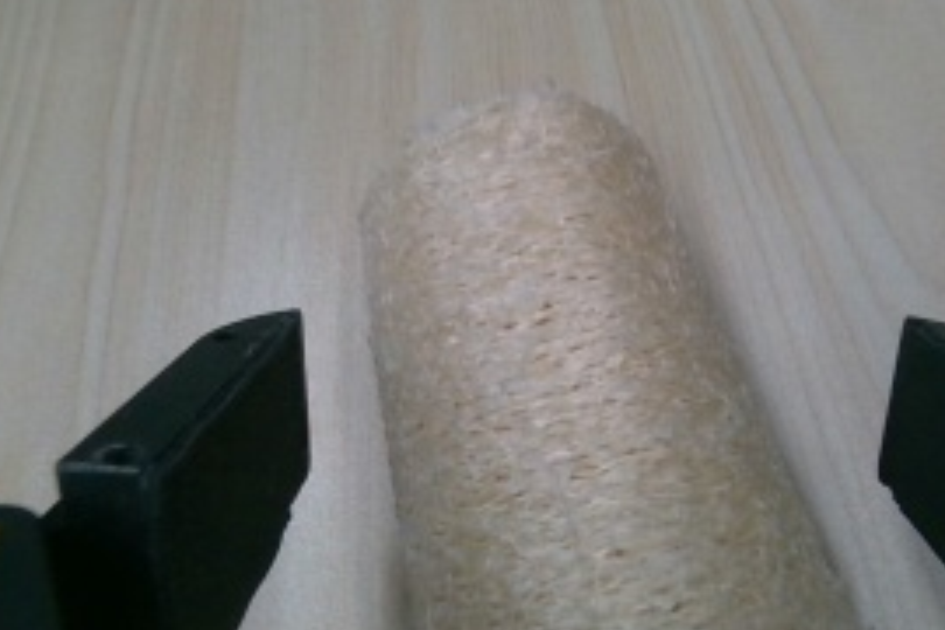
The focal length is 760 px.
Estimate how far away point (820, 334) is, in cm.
13.2
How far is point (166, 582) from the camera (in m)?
0.064
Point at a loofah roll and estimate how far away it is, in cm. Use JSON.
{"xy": [628, 589], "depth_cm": 7.1}
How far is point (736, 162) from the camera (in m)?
0.149
